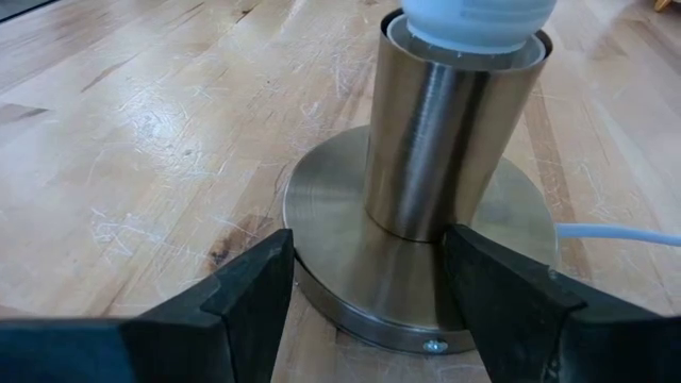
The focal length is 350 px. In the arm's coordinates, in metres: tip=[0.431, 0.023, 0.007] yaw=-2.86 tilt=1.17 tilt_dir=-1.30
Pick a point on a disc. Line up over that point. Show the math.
Disc: at (351, 298)
Where the gripper would land: (371, 251)
Error right in the image: about -0.006 m
Error up in the image: about -0.017 m
Image right, in the arm's axes = (cos(yaw), sin(yaw)) = (cos(-2.86), sin(-2.86)) = (-0.961, -0.278)
Image up, in the arm's axes = (-sin(yaw), cos(yaw)) = (0.278, -0.961)
Move = error right * image right + error up * image up = -0.006 * (-0.961, -0.278) + (-0.017) * (0.278, -0.961) = (0.001, 0.018) m
Goal = tip + move = (0.431, 0.023) + (0.001, 0.018) = (0.432, 0.041) m
Distance to move = sqrt(0.001^2 + 0.018^2) = 0.018 m
Lined up before moving (within 0.02 m)? 0.018 < 0.02, so yes
